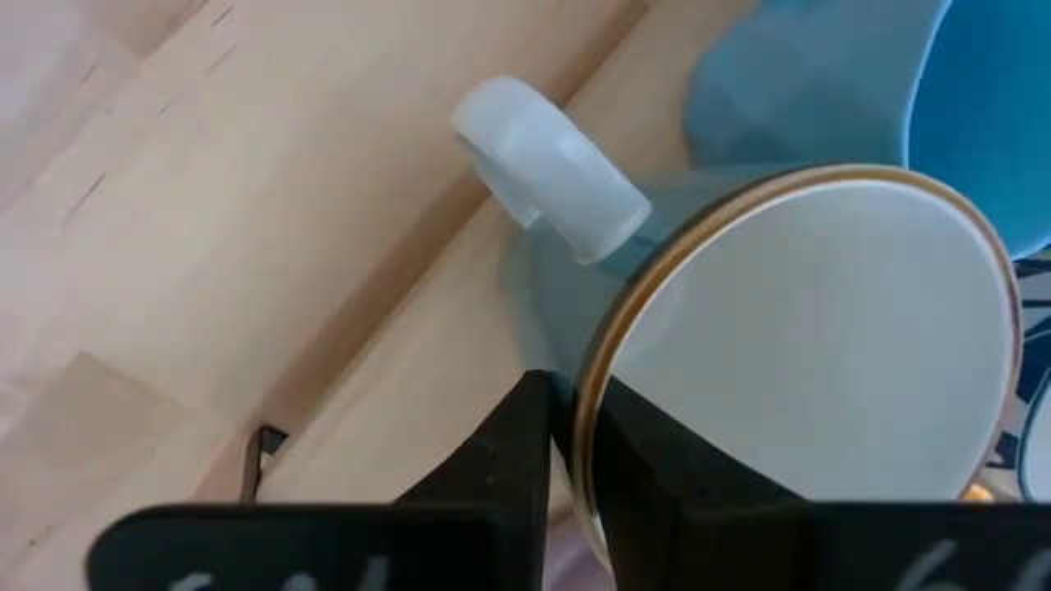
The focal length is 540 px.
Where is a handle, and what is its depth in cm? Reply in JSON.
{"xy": [552, 179], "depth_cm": 9.7}
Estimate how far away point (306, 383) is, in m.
0.243
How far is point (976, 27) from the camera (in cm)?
16.8
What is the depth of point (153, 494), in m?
0.236
